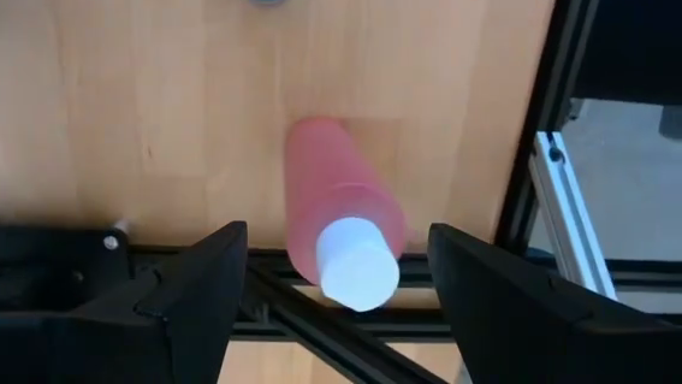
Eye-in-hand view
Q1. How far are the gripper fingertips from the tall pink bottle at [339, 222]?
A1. 3.7 cm.

